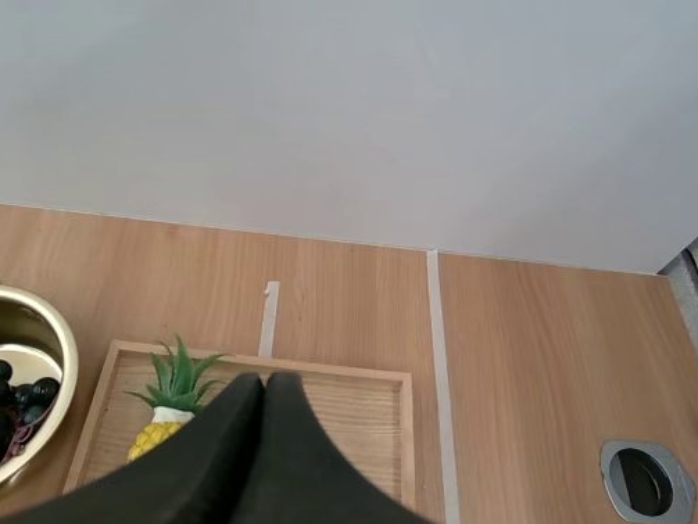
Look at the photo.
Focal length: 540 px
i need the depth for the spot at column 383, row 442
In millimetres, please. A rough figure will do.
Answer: 451 millimeters
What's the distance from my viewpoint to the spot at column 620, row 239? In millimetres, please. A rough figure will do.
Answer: 558 millimeters
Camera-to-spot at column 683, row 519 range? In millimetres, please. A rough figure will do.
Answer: 461 millimeters
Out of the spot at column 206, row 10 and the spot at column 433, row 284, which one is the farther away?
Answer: The spot at column 433, row 284
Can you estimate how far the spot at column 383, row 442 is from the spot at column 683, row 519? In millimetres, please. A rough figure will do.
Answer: 259 millimeters
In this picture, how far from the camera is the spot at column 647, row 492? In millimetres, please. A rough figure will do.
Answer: 471 millimeters
